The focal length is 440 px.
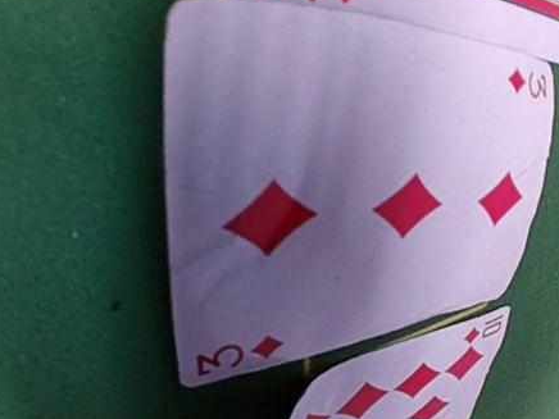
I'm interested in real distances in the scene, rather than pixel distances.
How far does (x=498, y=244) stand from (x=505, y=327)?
37 mm

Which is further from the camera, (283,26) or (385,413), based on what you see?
(385,413)

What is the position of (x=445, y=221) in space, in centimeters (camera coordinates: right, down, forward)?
(3.2, 0.2, 7.9)

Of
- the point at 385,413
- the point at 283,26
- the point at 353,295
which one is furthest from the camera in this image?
the point at 385,413

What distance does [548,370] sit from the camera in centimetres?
14.7

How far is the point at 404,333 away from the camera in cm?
9.0

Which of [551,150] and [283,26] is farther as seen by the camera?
[551,150]

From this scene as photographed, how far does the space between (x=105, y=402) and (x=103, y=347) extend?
12 millimetres

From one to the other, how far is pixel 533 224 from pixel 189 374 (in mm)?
91

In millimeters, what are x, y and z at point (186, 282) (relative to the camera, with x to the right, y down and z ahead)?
(-14, 11, 62)

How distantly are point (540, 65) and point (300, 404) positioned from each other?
89mm

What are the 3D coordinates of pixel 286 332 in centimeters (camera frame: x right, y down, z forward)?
(0.1, 2.1, 7.4)

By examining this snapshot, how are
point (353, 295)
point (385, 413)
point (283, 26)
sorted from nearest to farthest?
point (283, 26), point (353, 295), point (385, 413)

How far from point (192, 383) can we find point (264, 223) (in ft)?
0.102

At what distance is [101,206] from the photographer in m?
0.055

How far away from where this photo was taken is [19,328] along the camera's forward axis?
0.180 feet

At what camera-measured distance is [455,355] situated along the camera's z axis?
10.3 cm

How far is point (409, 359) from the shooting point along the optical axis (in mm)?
94

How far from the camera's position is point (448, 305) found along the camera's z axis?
0.091 meters

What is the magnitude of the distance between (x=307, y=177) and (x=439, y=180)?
27mm

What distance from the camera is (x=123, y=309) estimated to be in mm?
61

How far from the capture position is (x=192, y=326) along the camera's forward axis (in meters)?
0.065
